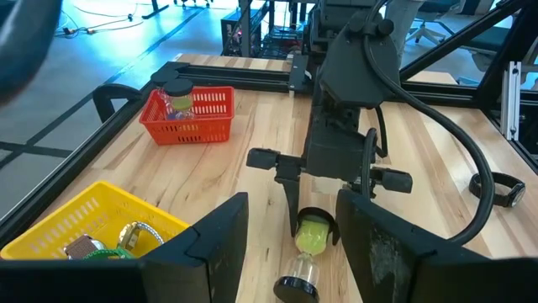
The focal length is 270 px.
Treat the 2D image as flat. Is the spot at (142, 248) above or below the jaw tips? In the 2D image, the spot at (142, 248) is below the jaw tips.
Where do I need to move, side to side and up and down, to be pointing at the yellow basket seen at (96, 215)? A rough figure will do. Move the gripper 228 mm left and 130 mm down.
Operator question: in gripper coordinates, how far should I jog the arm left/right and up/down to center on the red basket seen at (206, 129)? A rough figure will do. The sideways and vertical offset from the gripper's axis to the red basket seen at (206, 129) is 120 mm left and 62 mm down.
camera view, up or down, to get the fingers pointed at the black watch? Needs to go down.
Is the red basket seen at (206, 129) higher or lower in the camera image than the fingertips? The red basket seen at (206, 129) is higher in the camera image.
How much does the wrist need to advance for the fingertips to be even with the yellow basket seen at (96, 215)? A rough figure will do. The yellow basket seen at (96, 215): 192 mm.
